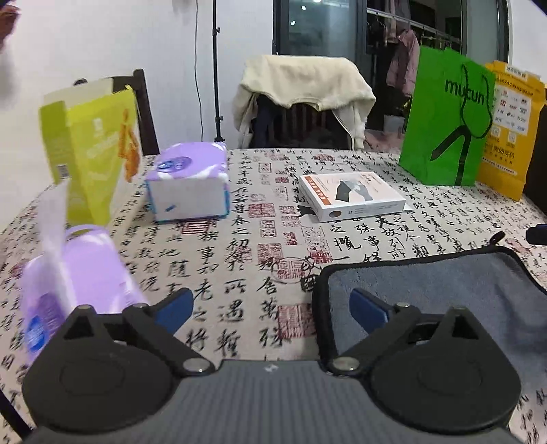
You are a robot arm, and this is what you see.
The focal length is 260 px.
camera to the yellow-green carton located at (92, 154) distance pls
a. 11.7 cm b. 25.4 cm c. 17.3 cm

b

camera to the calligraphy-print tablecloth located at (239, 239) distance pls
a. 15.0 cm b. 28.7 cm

b

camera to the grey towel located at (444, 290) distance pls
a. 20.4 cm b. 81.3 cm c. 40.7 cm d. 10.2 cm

a

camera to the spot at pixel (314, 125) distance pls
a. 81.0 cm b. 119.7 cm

b

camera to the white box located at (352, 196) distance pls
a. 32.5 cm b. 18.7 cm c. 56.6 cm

a

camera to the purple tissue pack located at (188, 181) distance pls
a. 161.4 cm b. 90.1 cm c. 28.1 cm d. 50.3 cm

c

